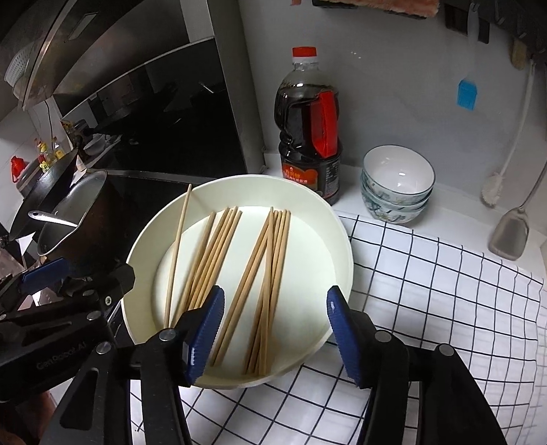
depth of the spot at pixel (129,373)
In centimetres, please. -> About 5.7 centimetres.
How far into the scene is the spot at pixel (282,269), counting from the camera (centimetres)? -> It's 28.8 centimetres away.
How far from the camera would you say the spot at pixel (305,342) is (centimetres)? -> Around 22.3 centimetres.
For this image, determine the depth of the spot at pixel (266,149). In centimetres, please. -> Close to 46.6 centimetres.
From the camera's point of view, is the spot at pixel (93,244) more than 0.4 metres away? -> No
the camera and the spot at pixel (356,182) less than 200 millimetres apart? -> No
